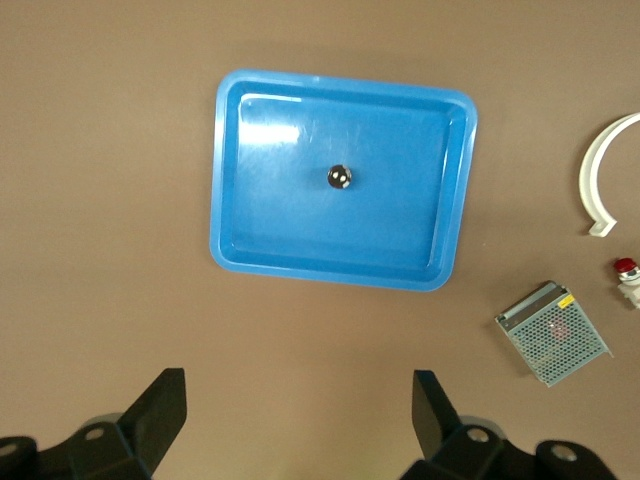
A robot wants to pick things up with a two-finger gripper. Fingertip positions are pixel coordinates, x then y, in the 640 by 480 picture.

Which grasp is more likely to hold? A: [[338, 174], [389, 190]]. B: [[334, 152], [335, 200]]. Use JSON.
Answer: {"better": "B", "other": "finger_hits_object"}

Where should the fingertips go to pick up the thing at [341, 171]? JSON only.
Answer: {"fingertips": [[323, 187], [353, 165]]}

